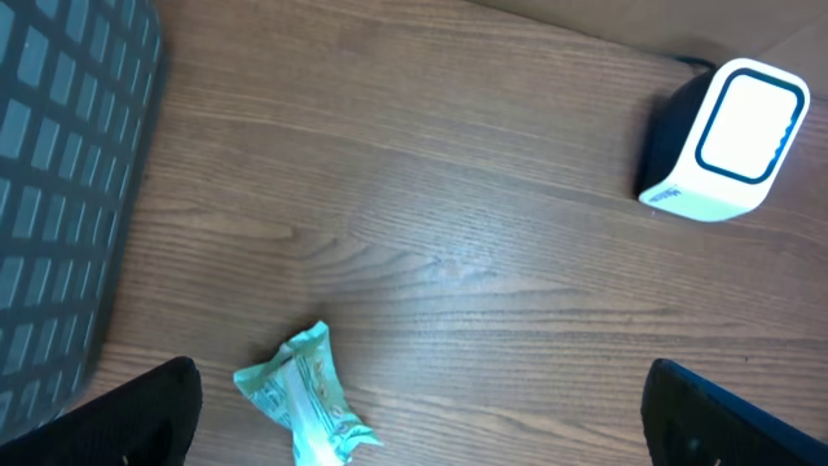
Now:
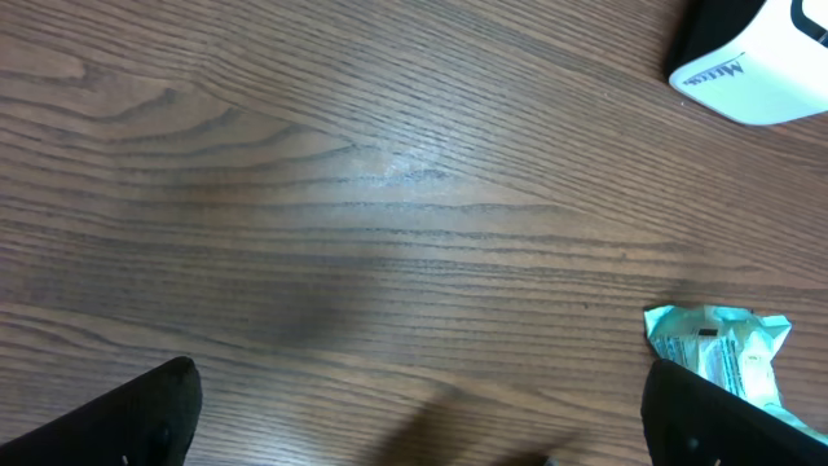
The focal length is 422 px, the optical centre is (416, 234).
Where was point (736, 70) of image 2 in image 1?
[677, 193]
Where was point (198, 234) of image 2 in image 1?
[351, 321]
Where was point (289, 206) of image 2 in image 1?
[402, 300]
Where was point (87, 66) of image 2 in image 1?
[293, 230]
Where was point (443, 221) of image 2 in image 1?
[499, 304]
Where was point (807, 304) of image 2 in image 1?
[795, 351]
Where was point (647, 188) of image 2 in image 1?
[639, 271]
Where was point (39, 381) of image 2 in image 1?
[261, 417]
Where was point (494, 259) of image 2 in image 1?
[536, 327]
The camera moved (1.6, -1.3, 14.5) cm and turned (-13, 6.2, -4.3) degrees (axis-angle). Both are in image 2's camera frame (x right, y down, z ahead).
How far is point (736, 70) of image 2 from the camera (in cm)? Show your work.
Same point in image 1: (677, 193)
Lens distortion: small
Corrected for the turn = (677, 193) rotated by (13, -6.2, 4.3) degrees = (633, 116)
Parallax in x = 633 - 736 = -103 px
Pixels from centre = 633 - 416 = 217 px
Depth = (focal length * move right - pixels from centre * move ahead) / parallax = (422 * 1.6 - 217 * 14.5) / (-103) = (675.2 - 3146.5) / (-103) = -2471.3 / (-103) = 24.0 cm
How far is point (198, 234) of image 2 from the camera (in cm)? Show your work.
Same point in image 1: (351, 321)
Lens distortion: small
Corrected for the turn = (351, 321) rotated by (13, -6.2, 4.3) degrees = (302, 218)
Parallax in x = 302 - 198 = 104 px
Pixels from centre = 302 - 416 = -114 px
Depth = (focal length * move right - pixels from centre * move ahead) / parallax = (422 * 1.6 - (-114) * 14.5) / 104 = (675.2 - (-1653)) / 104 = 2328.2 / 104 = 22.4 cm
